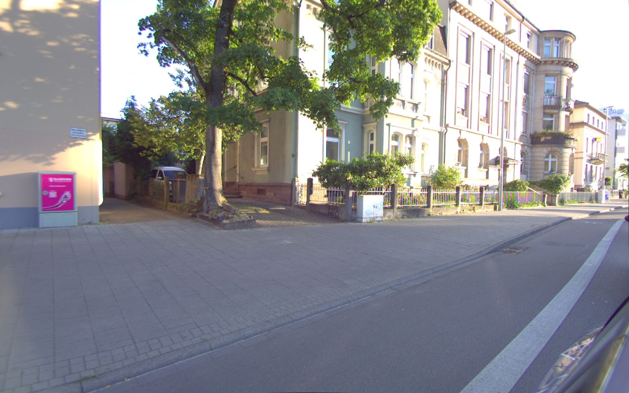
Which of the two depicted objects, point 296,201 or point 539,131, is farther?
point 539,131

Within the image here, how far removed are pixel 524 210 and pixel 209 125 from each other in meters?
18.0

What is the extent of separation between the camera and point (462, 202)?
16.5m

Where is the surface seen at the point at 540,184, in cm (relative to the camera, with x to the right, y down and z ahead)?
(1918, -63, 2714)

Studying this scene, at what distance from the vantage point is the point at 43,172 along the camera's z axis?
7.83 meters

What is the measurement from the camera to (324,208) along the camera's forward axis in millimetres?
12745

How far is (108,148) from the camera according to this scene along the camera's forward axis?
24.1 metres

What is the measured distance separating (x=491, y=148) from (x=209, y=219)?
2489 cm

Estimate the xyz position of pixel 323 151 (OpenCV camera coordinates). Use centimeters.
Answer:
(64, -189, 1563)

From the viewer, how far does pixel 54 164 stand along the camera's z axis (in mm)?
8285

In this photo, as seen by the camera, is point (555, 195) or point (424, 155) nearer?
point (424, 155)

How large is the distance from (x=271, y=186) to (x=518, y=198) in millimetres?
17622

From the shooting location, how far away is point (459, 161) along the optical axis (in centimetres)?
2382

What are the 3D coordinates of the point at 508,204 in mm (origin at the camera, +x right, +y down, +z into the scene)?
(12384, 726, 20266)

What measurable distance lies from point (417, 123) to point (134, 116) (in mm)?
13888

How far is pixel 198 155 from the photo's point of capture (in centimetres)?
1276

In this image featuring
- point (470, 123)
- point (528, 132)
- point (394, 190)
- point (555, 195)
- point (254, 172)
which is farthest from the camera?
point (528, 132)

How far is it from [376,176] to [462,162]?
1359cm

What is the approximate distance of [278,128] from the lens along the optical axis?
15353 mm

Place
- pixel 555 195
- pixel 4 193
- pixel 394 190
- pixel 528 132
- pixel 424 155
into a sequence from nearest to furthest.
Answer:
pixel 4 193 < pixel 394 190 < pixel 424 155 < pixel 555 195 < pixel 528 132

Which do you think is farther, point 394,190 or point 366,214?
point 394,190

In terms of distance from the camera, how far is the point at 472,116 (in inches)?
968

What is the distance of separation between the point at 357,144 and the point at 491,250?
391 inches
